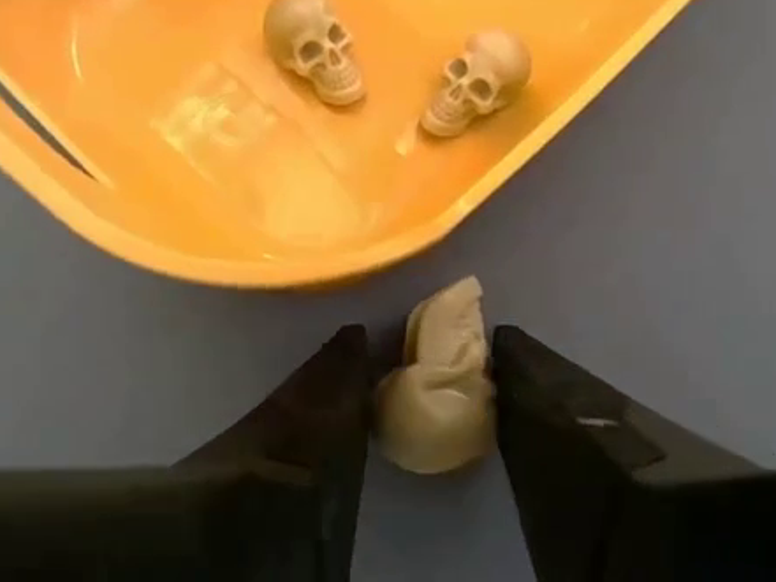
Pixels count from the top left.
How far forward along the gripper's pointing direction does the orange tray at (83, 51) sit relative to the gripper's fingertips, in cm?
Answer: 2.4
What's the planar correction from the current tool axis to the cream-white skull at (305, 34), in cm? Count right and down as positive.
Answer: -2.4, -5.8
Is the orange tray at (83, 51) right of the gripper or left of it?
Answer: left
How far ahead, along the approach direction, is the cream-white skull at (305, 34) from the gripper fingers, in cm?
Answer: 2.1
